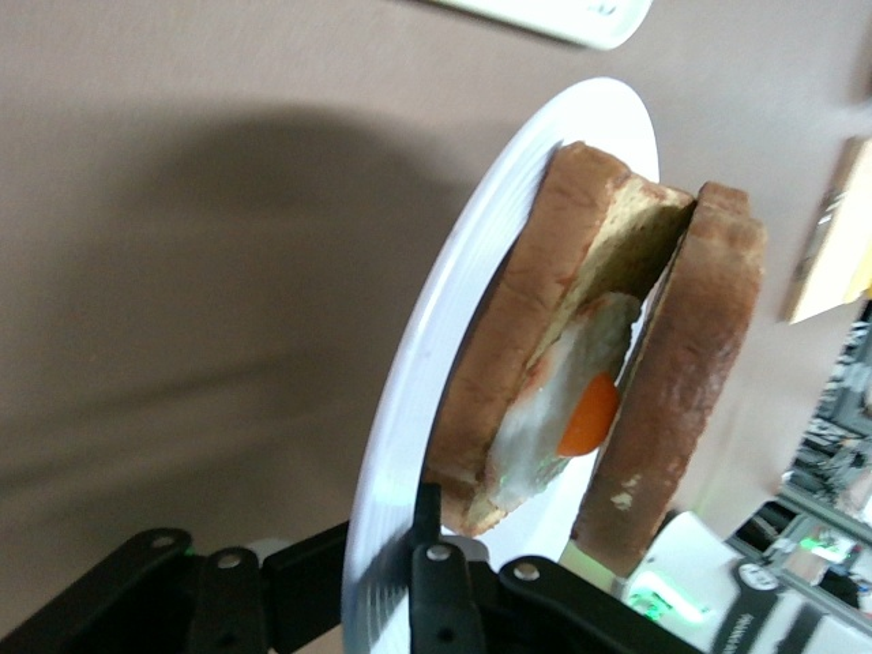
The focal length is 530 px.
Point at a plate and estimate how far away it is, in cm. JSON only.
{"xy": [601, 112], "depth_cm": 14.3}
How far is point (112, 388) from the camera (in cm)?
19.2
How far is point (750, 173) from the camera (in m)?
0.480
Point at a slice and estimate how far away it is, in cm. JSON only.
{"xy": [701, 316], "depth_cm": 12.6}
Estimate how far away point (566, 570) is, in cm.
11.3
